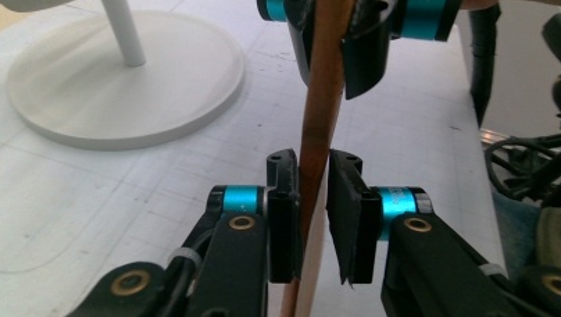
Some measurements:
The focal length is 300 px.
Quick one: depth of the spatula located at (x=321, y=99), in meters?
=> About 0.082 m
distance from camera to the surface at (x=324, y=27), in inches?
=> About 3.0 in
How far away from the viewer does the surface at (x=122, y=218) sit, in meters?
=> About 0.200 m
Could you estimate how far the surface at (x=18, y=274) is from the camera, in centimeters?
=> About 17.3 cm
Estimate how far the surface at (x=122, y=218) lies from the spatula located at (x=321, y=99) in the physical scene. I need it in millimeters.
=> About 175 mm
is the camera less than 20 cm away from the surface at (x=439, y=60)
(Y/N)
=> N
